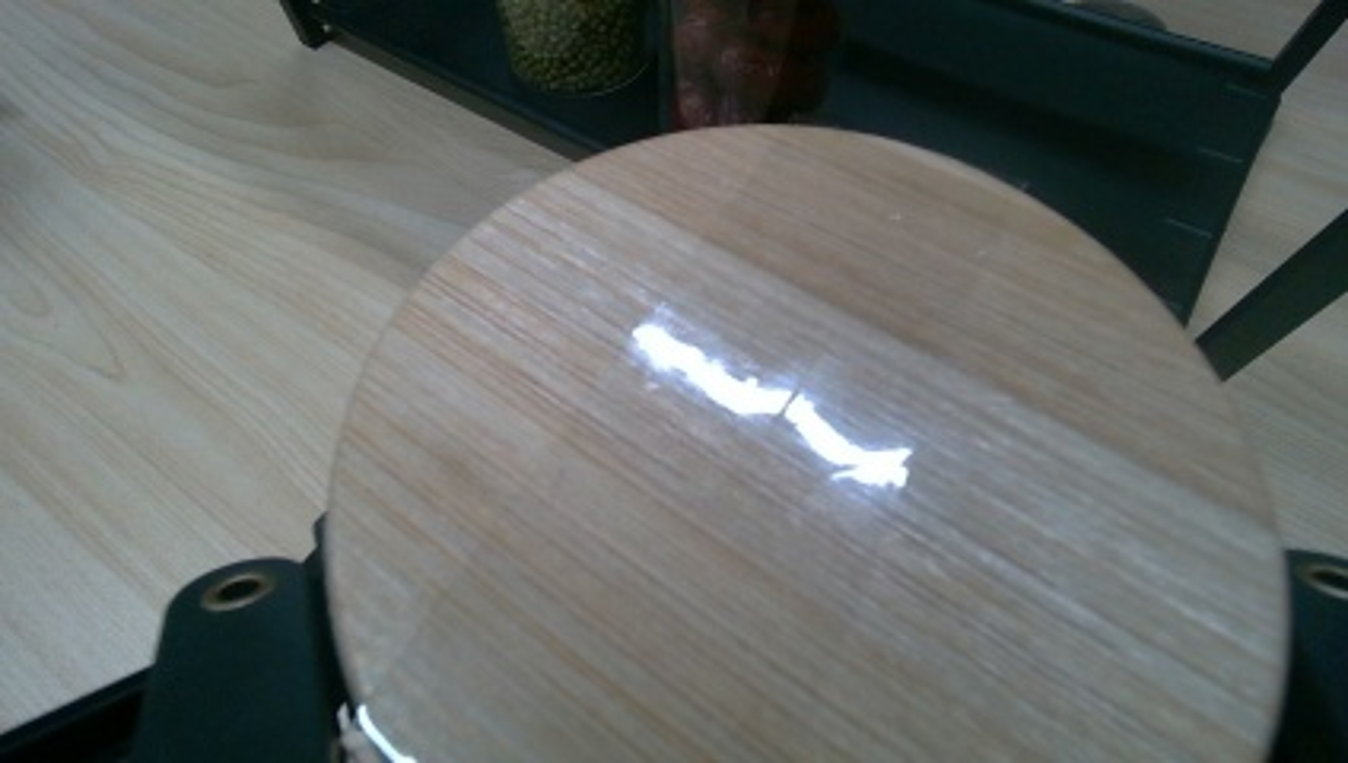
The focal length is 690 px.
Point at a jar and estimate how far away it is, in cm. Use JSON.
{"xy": [573, 39], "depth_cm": 28.1}
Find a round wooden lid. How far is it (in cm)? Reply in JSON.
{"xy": [799, 491], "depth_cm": 6.5}
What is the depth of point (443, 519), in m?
0.066
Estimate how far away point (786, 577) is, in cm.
6.2
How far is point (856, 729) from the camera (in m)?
0.056
